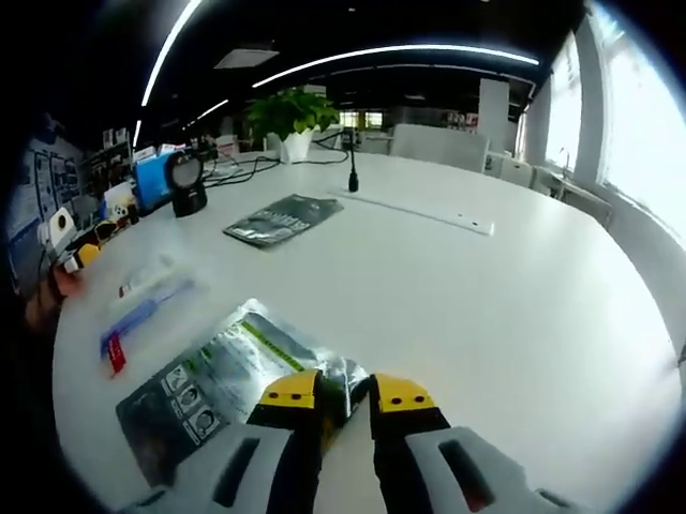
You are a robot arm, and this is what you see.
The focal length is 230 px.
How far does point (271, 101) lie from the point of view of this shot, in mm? 621
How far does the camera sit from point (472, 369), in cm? 12
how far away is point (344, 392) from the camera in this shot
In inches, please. 4
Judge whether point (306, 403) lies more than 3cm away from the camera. Yep
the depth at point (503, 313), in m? 0.16
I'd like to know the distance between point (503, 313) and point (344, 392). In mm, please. 147
